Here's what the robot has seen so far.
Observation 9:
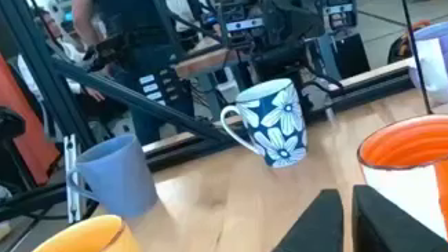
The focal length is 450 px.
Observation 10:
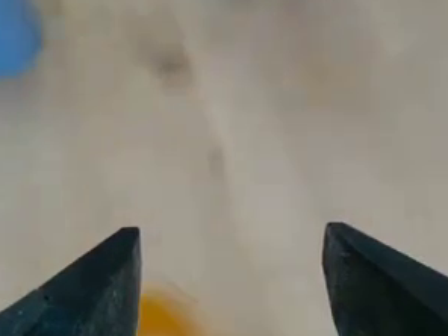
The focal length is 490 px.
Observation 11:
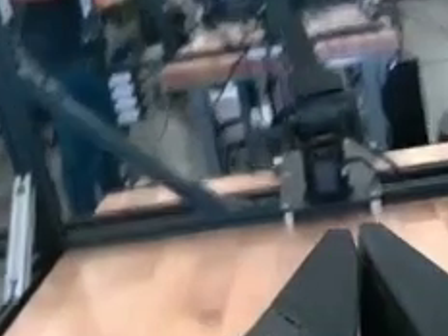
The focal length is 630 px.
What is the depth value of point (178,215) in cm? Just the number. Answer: 82
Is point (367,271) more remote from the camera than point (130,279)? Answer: no
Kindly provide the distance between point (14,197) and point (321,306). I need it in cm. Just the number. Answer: 77
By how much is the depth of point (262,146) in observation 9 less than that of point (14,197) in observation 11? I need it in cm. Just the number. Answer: 19
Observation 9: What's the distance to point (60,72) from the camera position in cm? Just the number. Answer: 76
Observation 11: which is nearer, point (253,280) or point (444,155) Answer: point (253,280)
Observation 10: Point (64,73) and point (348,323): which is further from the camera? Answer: point (64,73)
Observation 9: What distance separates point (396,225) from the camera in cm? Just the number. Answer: 8
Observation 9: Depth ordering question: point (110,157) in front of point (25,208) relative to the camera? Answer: yes
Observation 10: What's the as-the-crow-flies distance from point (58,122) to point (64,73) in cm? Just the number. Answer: 4
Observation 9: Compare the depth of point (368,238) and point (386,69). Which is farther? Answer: point (386,69)
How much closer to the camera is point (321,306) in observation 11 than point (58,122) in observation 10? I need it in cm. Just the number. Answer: 30
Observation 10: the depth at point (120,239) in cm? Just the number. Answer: 10
